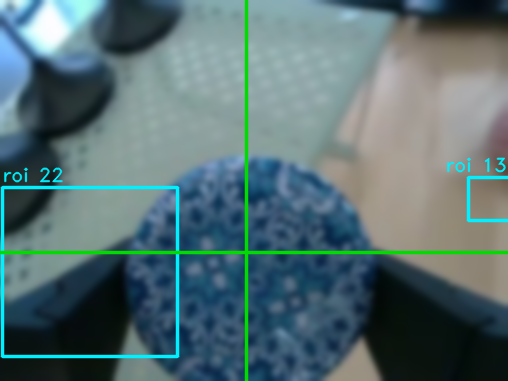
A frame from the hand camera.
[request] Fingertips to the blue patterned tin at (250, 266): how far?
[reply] 2.7 centimetres
